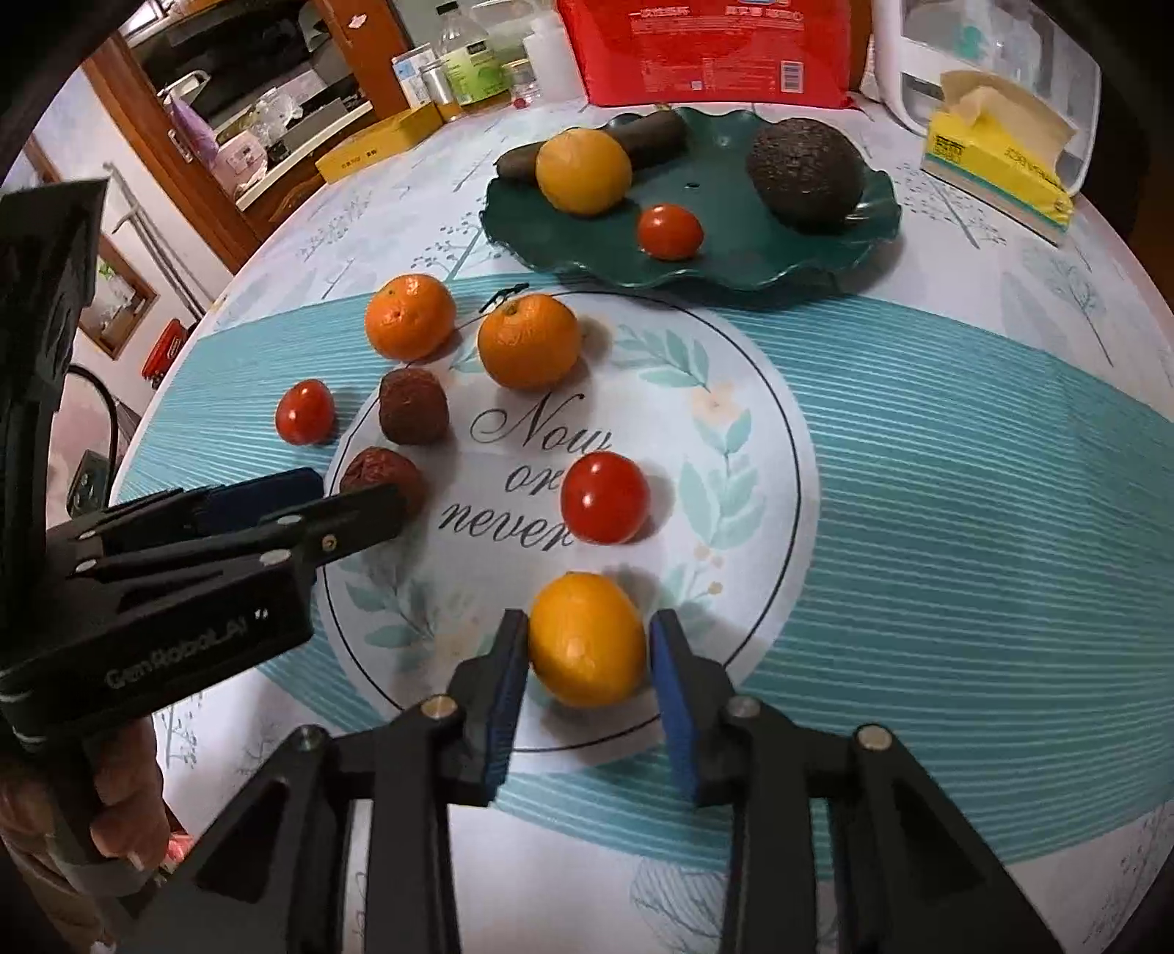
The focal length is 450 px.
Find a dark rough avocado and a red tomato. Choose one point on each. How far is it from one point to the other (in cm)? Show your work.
Dark rough avocado: at (805, 166), depth ≈ 14.2 cm
Red tomato: at (605, 488), depth ≈ 12.5 cm
Offset across the image ≈ 17.5 cm
Depth offset = 14.2 - 12.5 = 1.7 cm
Distance = √(offset across the image² + depth offset²) = √(17.5² + 1.7²) = 17.6 cm
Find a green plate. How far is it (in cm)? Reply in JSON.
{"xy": [748, 249], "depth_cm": 17.9}
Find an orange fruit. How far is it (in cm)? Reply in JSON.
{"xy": [409, 319], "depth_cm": 17.4}
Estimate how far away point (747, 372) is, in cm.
15.6
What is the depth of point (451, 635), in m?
0.140
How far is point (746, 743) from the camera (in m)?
0.067
